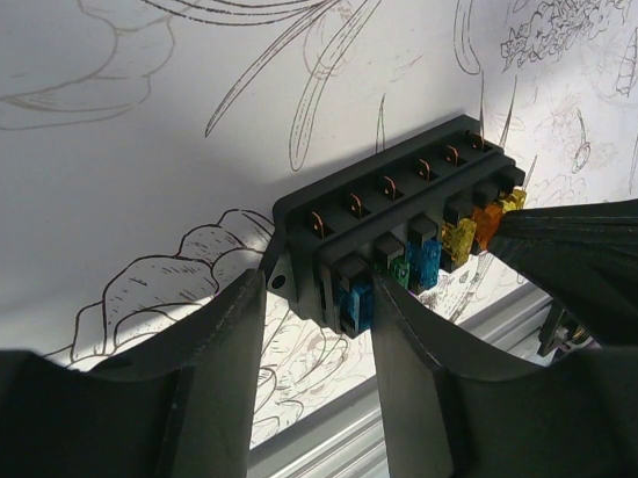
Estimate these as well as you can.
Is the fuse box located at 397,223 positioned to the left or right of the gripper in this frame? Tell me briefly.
Right, I think.
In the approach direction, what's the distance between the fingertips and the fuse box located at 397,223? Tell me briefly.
Still 0.4 inches.
